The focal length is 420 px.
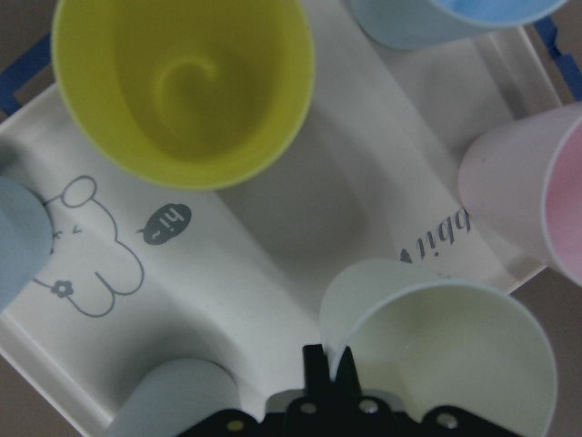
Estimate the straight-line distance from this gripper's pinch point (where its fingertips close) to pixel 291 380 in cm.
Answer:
12.7

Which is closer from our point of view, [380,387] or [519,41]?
[380,387]

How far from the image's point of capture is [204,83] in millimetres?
232

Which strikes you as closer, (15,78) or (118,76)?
(118,76)

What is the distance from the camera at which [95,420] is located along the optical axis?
262mm

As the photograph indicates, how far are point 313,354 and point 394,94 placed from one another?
165mm

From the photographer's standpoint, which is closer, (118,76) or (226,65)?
(118,76)

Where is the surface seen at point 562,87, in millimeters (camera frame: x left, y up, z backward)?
(-174, 84, -272)

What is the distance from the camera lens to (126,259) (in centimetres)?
25.2

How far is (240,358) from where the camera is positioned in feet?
0.885

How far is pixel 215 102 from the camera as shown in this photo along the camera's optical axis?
23.4 centimetres

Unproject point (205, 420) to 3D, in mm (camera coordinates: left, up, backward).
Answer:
(23, -52, -108)

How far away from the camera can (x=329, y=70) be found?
0.783 feet

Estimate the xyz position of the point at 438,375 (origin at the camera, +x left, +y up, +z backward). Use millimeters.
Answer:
(-68, -74, -198)

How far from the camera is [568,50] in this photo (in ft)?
0.884

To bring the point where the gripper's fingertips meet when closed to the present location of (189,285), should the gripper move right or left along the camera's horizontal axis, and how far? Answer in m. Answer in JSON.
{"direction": "left", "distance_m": 0.077}

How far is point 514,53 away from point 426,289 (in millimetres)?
167

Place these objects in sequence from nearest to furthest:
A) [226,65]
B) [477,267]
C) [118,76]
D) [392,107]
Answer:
1. [118,76]
2. [226,65]
3. [392,107]
4. [477,267]

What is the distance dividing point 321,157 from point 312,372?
0.143 m

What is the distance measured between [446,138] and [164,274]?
0.629ft

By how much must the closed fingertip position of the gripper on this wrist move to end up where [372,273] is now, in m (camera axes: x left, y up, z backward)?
(-0.021, 0.035, -0.018)

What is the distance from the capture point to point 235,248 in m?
0.258

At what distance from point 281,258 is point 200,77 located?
11.5 centimetres

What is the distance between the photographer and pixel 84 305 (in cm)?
25.3

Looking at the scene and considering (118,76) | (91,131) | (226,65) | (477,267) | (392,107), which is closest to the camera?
(91,131)

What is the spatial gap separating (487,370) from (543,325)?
0.138 m

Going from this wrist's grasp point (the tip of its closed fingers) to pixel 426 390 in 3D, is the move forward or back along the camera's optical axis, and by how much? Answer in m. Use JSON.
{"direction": "forward", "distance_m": 0.038}
